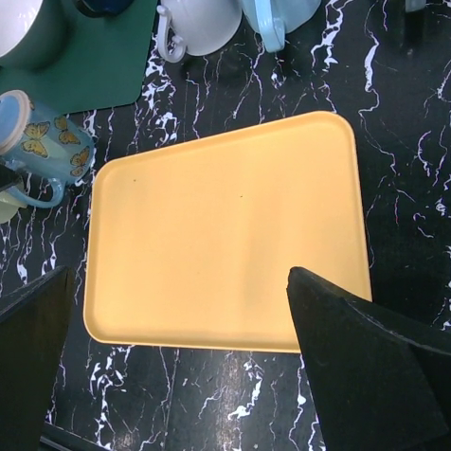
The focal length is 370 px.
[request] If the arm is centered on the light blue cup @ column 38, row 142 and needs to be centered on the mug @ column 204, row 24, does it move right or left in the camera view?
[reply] Right.
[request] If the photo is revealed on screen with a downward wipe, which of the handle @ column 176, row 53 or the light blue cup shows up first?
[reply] The handle.
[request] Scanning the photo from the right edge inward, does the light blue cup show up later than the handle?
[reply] Yes.
